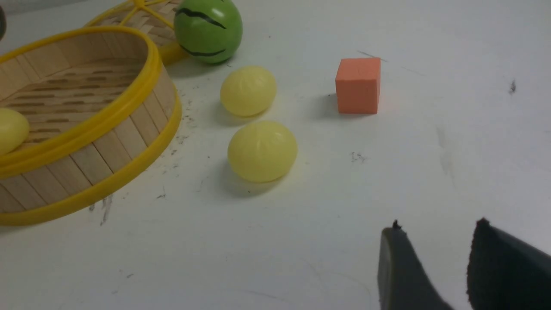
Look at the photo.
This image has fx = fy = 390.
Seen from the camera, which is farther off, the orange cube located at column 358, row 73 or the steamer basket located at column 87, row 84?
steamer basket

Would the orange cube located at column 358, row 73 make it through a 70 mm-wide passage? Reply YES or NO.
YES

